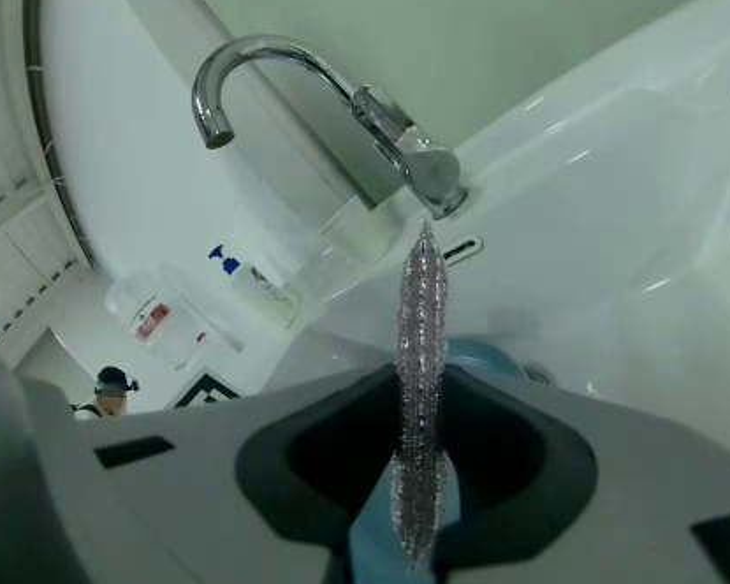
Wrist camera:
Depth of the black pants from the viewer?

No black pants in view, so I can't say.

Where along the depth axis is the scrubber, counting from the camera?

10.7 cm

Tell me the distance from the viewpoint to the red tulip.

There isn't a red tulip in this view.

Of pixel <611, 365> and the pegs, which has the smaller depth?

No pegs in view, so I can't say.

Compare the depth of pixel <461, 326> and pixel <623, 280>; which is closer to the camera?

pixel <623, 280>

